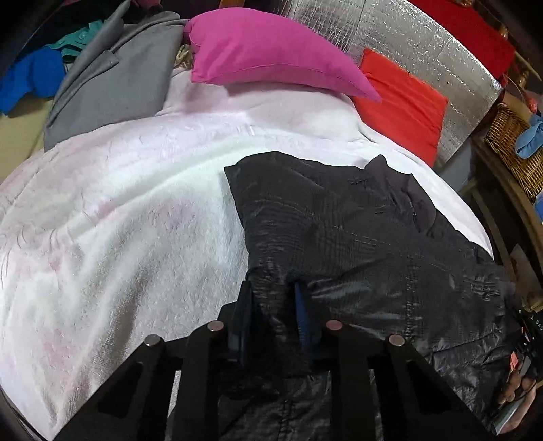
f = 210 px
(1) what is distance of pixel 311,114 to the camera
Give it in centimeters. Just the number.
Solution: 36.1
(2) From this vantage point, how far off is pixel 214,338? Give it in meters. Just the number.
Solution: 0.070
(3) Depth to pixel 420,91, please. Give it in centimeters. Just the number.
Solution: 49.1
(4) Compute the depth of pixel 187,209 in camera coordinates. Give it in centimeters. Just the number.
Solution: 18.6
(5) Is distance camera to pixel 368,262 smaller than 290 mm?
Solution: Yep
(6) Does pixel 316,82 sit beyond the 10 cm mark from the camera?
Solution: Yep
